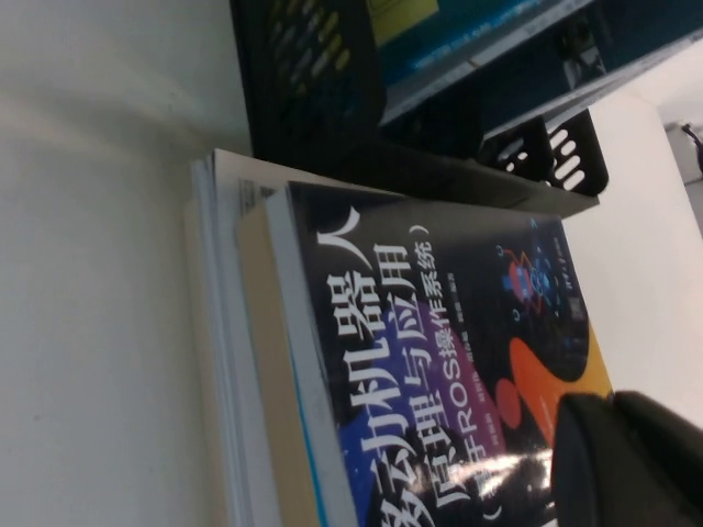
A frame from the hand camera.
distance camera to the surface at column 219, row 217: 31.2 cm
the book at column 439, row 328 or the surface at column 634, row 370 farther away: the surface at column 634, row 370
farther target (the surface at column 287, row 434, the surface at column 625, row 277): the surface at column 625, row 277
